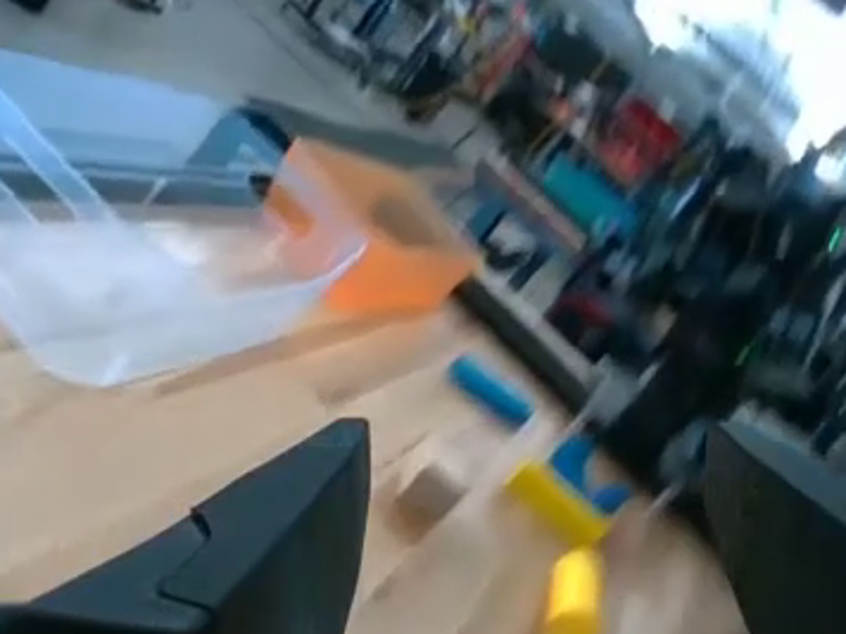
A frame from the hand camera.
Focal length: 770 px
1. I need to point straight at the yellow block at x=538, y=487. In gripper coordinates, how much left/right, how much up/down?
Right by 2.7 centimeters, then down by 23.7 centimeters
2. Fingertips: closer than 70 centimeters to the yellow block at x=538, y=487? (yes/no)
Yes
